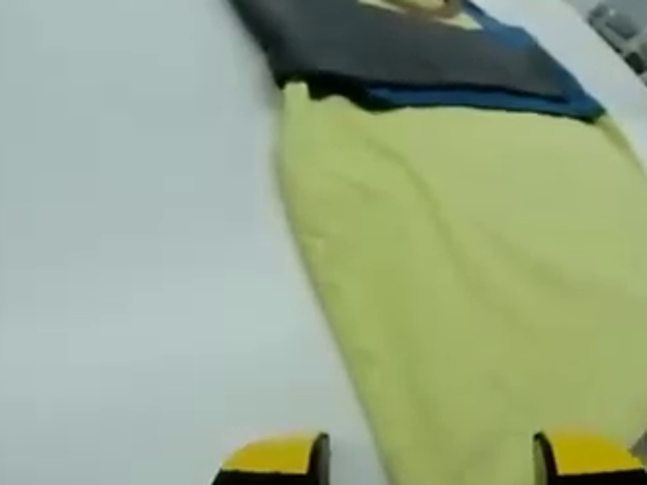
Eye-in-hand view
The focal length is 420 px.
[request] What is the depth value of the spot at (343, 300) in centimetres? Round it. Digits only.
[reply] 16
[request] Say whether the spot at (636, 204) sits closer to the lens than the spot at (284, 165) does. Answer yes or no.
[reply] no
[request] What's the z-distance of the spot at (229, 176) from the camera in centimetres? Round it. Digits only.
[reply] 19
[request] Check if the spot at (225, 227) is closer to camera than the spot at (556, 151). Answer yes or no.
[reply] yes
